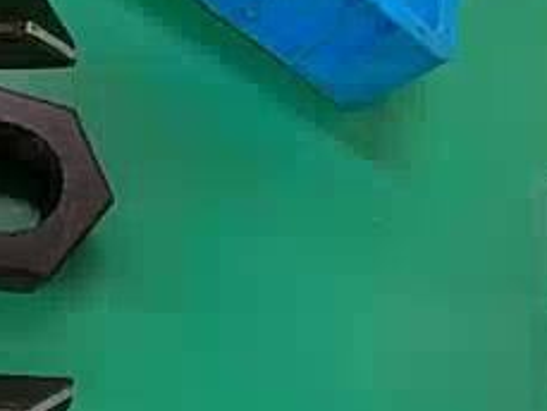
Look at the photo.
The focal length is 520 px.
[request] Distance of point [409, 235] from the lens? Use millimeters.
[reply] 456 mm.
[request] Point [369, 158] or point [206, 230], farther from camera?
[reply] Point [369, 158].
[request] Tell me how far into the scene point [318, 168] sits, measured from the camera. Use millimeters.
[reply] 413 mm.
[request] Please tell me the depth of point [134, 46] as seen from the camera. Use millimeters.
[reply] 347 mm.
[request] Can you tell how far point [118, 340] is from the camera? Use millimeters.
[reply] 292 mm.
